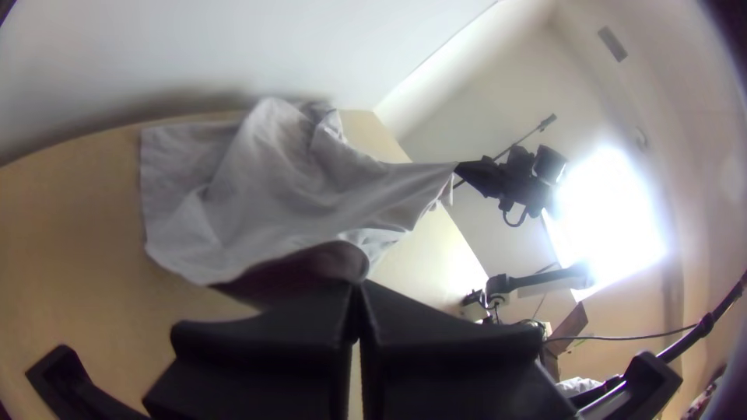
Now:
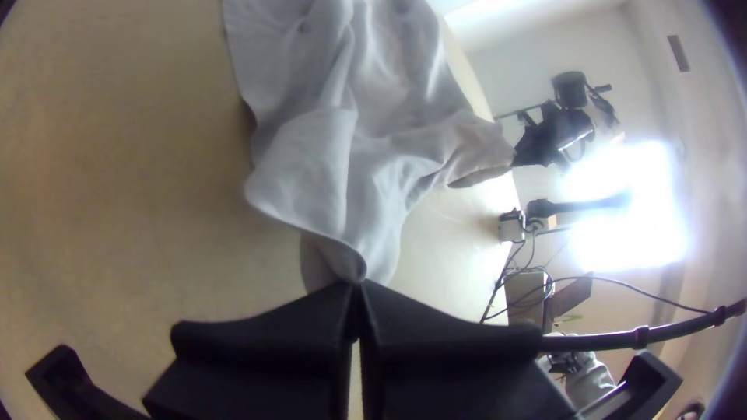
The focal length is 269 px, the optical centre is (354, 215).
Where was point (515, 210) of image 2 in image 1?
[474, 291]
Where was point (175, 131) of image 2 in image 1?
[142, 332]
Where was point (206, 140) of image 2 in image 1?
[166, 336]
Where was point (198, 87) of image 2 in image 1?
[149, 292]
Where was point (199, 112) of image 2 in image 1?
[155, 314]
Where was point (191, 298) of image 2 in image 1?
out of view
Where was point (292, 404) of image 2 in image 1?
on the gripper
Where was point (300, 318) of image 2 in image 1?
on the gripper
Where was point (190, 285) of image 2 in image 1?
out of view
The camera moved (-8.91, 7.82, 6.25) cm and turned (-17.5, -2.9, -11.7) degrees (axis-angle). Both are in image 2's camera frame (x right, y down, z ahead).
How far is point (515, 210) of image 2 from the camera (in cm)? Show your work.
Same point in image 1: (474, 291)
Lens distortion: too large to triangulate
Depth ~ 62.2 cm
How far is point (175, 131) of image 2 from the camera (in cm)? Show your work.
Same point in image 1: (142, 332)
Lens distortion: too large to triangulate
Depth ~ 17.1 cm
